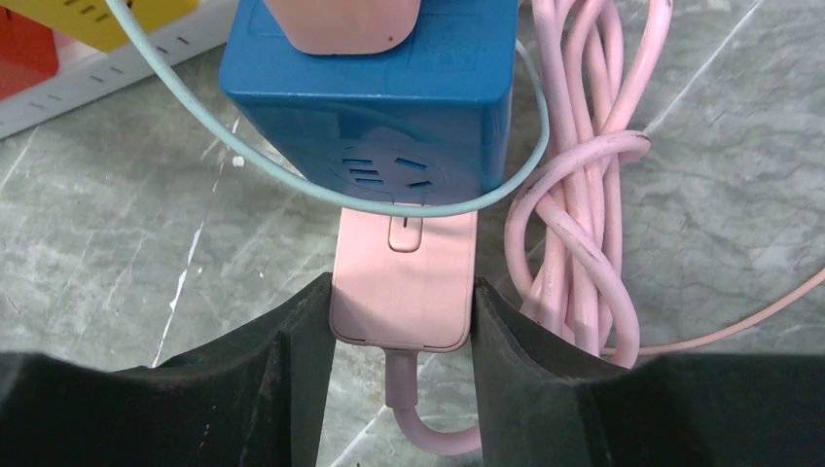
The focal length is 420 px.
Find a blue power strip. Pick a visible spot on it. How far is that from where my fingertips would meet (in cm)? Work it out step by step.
Where the fingertips would meet: pixel (403, 284), depth ~ 14.9 cm
Blue power strip: pixel (385, 122), depth ~ 8.3 cm
Ahead = object depth - fingertip depth = 8.3 - 14.9 = -6.6 cm
Right of the fingertips ~ -0.1 cm
Down from the fingertips ~ -4.0 cm
Total distance = sqrt(ahead**2 + right**2 + down**2) = sqrt((-6.6)**2 + (-0.1)**2 + (-4.0)**2) = 7.7 cm
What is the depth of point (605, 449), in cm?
4.5
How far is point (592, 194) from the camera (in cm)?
14.6
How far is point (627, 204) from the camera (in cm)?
17.9
